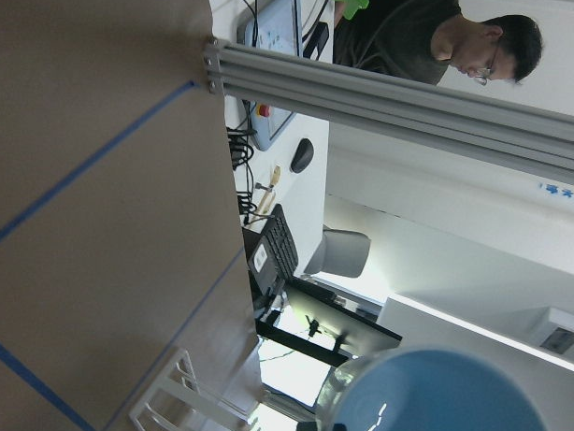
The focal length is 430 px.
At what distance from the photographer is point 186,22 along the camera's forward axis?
0.50 meters

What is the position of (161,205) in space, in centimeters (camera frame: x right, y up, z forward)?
(-16.4, 1.3, 56.7)

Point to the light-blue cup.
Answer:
(439, 399)

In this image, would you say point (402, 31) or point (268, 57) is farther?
point (402, 31)

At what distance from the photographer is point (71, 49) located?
0.38 m

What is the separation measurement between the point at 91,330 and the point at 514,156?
20.28 inches

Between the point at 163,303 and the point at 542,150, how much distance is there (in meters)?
0.53

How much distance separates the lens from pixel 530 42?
1.33 m

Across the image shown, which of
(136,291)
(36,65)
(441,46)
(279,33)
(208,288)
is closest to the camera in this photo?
(36,65)

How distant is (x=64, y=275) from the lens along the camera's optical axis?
455 mm

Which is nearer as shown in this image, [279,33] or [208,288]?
[208,288]

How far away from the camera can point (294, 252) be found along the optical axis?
150.1 centimetres

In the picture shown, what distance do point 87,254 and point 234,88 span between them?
0.877 feet

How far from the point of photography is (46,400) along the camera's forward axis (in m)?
0.49

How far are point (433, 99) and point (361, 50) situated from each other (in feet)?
4.03

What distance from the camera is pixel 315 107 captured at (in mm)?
518

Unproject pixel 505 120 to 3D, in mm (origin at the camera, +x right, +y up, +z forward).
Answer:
(213, 93, 422)

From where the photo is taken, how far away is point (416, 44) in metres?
1.52
